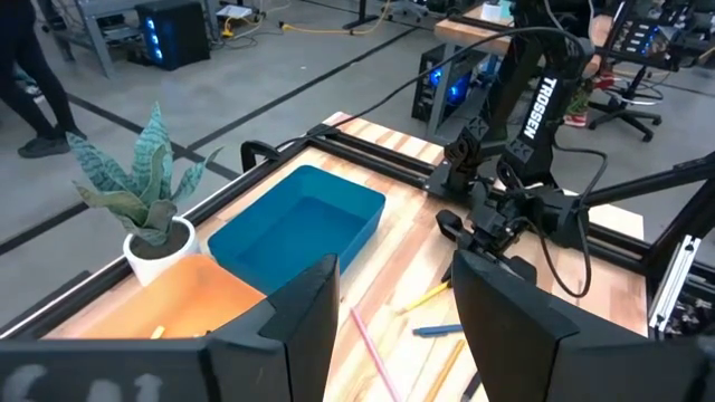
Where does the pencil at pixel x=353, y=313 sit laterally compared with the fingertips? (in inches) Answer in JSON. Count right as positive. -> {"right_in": -0.9}
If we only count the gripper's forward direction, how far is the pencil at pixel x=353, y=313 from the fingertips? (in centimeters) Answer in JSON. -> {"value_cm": 35.2}
